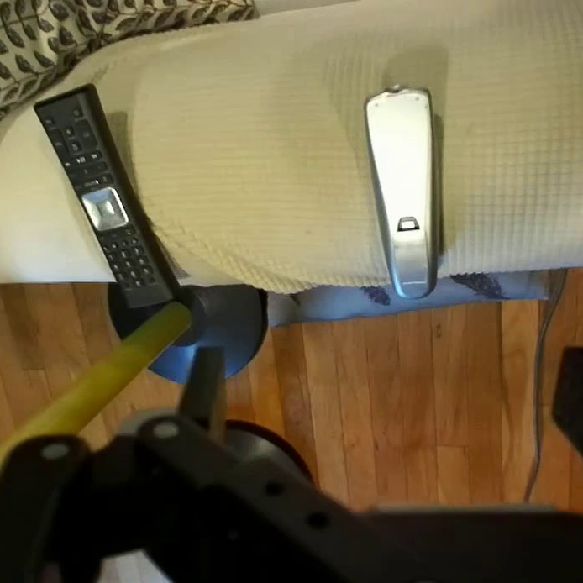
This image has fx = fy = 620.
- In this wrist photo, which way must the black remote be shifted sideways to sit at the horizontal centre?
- right
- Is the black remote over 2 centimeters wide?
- yes
